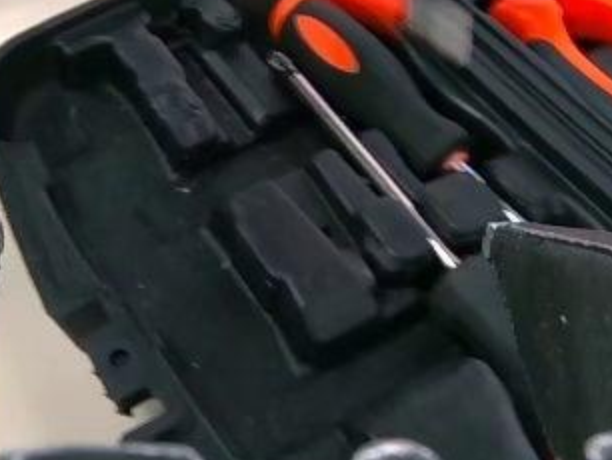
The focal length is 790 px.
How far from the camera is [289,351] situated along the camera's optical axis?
0.213 m

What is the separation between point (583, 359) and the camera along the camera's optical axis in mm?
87

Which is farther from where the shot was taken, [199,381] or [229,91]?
[229,91]

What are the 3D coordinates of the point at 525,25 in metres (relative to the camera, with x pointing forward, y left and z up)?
(0.261, -0.068, 0.065)

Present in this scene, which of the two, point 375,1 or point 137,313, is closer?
point 137,313

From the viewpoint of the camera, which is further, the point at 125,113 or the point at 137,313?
the point at 125,113

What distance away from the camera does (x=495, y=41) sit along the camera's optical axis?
9.89 inches

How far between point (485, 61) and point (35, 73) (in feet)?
0.466

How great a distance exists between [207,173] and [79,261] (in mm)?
58

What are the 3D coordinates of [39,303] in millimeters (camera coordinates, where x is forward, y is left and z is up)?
(224, 77, -21)

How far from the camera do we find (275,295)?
210 millimetres

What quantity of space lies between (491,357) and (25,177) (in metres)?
0.133

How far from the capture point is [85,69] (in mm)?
258

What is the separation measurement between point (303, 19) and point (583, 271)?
191 mm

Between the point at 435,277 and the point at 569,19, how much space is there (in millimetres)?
111

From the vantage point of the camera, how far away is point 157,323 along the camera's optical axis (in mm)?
216

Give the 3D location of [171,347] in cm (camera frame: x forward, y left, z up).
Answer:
(21.1, 3.6, -3.1)

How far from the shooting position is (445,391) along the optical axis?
0.630 ft

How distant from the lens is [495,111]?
242 millimetres

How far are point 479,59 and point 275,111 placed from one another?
0.063 metres

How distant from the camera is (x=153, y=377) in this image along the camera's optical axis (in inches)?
7.18
